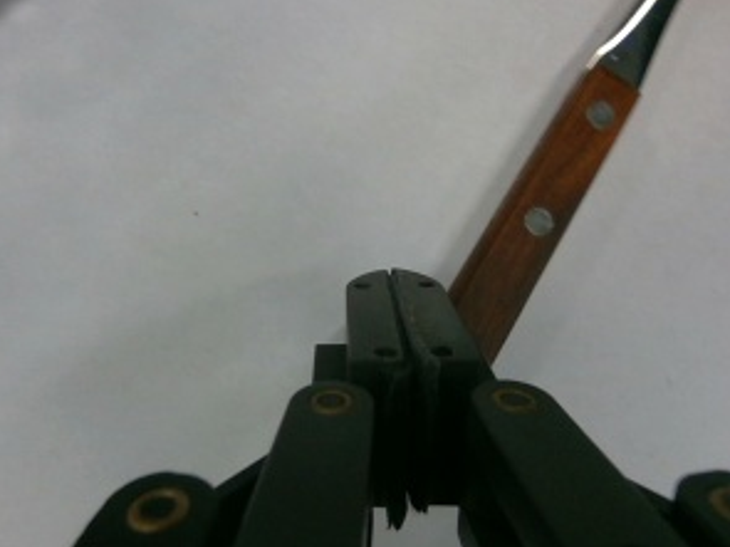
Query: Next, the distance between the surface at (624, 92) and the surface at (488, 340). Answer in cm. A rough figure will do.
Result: 6
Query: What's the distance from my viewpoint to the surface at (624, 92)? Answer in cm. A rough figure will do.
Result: 12
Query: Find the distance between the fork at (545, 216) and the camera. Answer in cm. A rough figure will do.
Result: 12
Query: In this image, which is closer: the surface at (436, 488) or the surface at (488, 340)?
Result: surface at (436, 488)
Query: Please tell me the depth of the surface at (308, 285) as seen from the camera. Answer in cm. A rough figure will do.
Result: 12
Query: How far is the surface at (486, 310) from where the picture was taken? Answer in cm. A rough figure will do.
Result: 12
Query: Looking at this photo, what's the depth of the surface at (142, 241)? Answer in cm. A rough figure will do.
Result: 11
